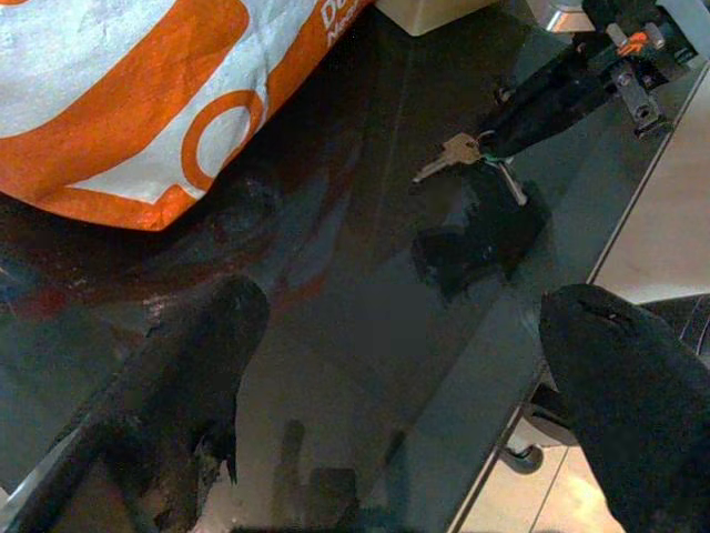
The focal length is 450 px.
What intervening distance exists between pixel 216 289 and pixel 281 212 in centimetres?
19.5

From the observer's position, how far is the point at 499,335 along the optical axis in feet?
0.845

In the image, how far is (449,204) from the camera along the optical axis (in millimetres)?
289

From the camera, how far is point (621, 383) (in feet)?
0.237

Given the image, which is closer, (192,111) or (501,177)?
(192,111)

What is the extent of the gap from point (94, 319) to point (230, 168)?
11.8cm

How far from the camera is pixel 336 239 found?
0.273 metres

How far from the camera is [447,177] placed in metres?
0.297

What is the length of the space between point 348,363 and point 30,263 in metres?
0.181

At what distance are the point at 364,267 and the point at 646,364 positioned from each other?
0.667 ft

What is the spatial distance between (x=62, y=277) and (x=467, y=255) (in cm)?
23.0

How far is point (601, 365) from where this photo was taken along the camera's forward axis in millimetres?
78

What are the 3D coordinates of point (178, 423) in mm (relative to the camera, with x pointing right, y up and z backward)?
(-26, -22, -64)

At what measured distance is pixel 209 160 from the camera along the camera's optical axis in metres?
0.249

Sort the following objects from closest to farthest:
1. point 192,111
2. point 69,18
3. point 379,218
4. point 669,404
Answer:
point 669,404
point 69,18
point 192,111
point 379,218

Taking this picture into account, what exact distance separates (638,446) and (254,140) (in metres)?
0.276

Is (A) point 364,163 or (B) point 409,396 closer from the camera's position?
(B) point 409,396

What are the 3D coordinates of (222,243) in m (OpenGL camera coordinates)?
(-0.080, 0.013, -0.265)

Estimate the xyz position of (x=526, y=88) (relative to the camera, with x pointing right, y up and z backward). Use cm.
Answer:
(9.9, 10.5, -26.7)

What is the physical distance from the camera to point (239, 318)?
0.087 m

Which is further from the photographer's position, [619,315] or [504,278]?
[504,278]

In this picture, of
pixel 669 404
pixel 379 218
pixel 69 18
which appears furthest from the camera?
pixel 379 218

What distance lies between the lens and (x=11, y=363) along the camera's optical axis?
22.3cm
